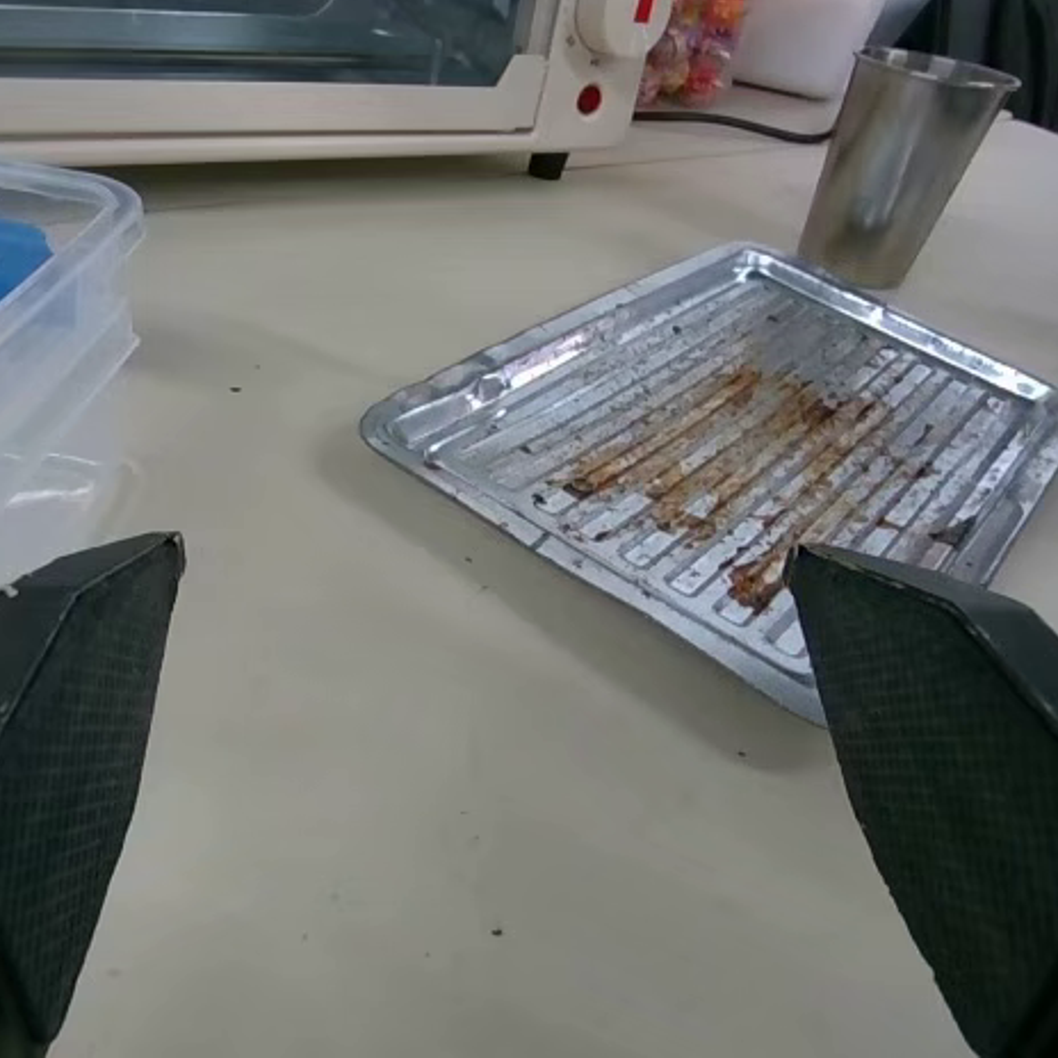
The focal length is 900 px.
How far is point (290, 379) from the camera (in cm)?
26.4
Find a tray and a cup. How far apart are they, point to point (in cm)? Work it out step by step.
Tray: at (730, 441), depth ~ 26.3 cm
Cup: at (892, 165), depth ~ 36.3 cm
Offset in the image plane ~ 16.0 cm
Depth offset = 36.3 - 26.3 = 10.0 cm
Total distance = sqrt(offset in the image plane**2 + depth offset**2) = sqrt(16.0**2 + 10.0**2) = 18.9 cm
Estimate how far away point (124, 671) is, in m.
0.08
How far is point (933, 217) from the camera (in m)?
0.38
